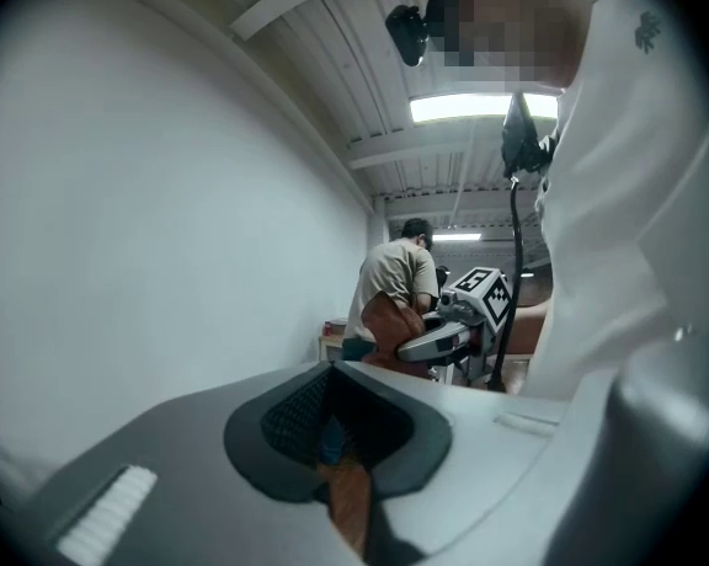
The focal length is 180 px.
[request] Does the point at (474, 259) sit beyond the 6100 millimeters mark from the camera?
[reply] nope
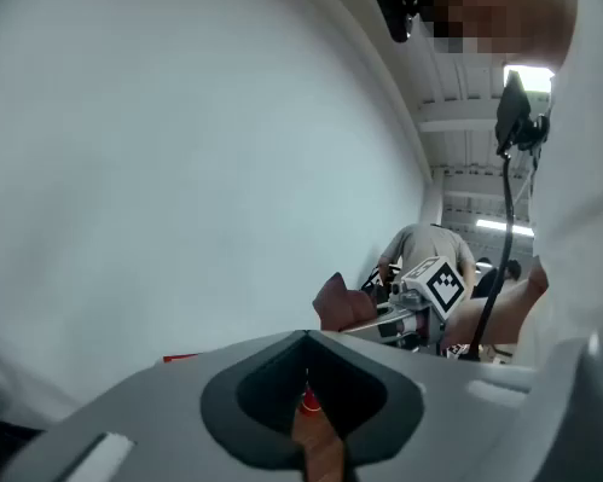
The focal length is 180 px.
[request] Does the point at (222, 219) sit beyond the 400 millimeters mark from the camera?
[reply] yep
